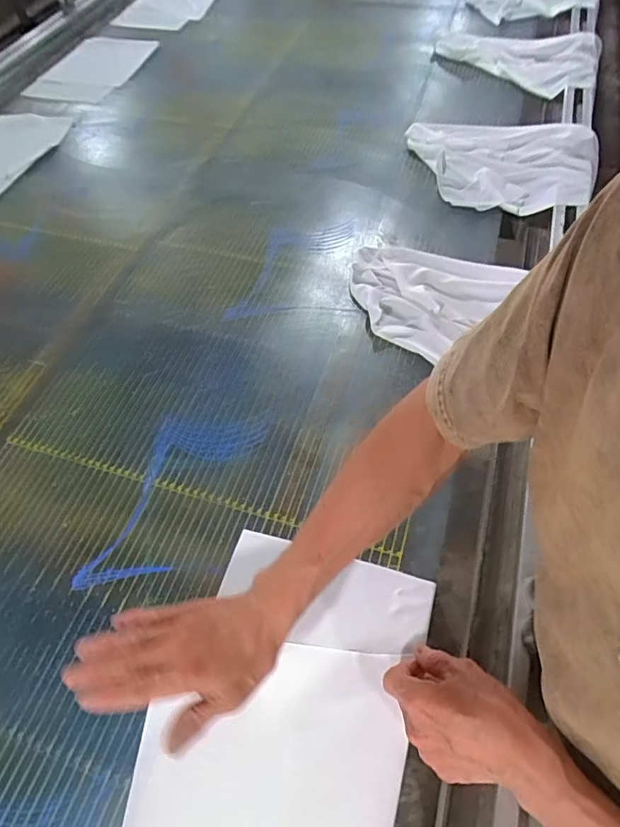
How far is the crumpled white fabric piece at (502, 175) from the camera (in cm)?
90.5
